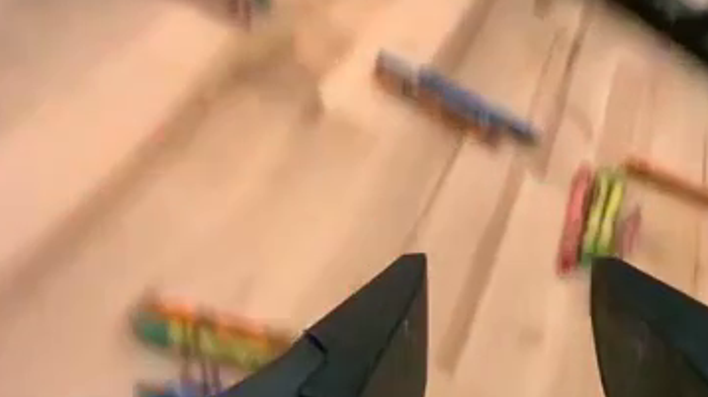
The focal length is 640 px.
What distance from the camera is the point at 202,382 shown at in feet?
0.825

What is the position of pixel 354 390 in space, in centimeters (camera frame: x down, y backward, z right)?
(1.8, -6.3, 0.0)

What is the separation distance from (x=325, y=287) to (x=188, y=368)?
0.068 m

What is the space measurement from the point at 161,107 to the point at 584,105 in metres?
0.296

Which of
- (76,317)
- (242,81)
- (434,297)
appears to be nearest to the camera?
(76,317)

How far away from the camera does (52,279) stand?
0.261 meters

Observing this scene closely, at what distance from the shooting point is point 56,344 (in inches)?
9.79

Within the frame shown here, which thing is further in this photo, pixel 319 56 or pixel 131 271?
pixel 319 56

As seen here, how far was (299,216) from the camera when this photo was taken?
315 mm

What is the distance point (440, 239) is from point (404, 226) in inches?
0.81

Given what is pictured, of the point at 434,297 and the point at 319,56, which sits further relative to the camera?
the point at 319,56

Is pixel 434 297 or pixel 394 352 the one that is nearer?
pixel 394 352

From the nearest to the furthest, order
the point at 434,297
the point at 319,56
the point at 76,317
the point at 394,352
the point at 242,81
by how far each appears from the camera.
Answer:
the point at 394,352 → the point at 76,317 → the point at 434,297 → the point at 242,81 → the point at 319,56

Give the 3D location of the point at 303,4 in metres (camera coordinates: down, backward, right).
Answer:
(-0.122, -0.408, -0.031)

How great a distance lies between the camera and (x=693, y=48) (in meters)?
0.566

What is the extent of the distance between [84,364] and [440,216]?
0.179 m

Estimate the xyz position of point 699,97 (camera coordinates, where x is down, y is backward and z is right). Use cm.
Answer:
(-9.0, -53.2, 30.9)

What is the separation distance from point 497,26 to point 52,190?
0.329 m

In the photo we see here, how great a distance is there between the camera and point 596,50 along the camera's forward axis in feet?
1.675

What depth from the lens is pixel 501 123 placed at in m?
0.404

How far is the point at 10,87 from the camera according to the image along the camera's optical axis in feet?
0.995

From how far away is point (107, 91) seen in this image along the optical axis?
320 millimetres

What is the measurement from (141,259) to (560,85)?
1.052ft
